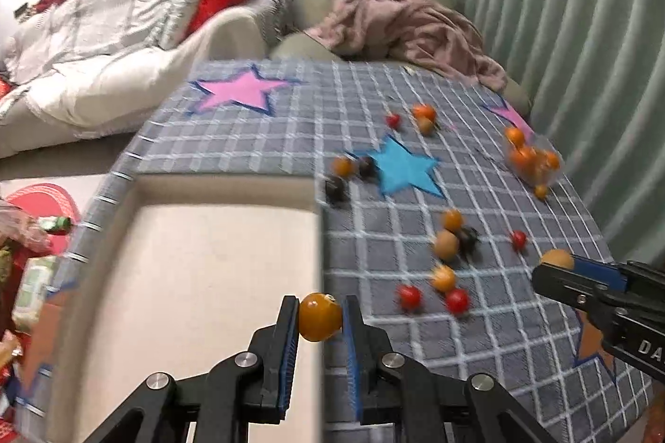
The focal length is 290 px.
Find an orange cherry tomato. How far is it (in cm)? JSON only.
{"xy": [320, 316], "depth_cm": 10.8}
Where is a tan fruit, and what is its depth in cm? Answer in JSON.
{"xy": [557, 259], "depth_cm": 13.1}
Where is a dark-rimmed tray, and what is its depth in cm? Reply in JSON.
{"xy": [205, 294], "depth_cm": 22.5}
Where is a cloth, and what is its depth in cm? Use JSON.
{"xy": [421, 247], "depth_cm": 27.8}
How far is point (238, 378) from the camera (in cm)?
6.6
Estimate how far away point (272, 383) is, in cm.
6.7
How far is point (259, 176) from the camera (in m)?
0.282
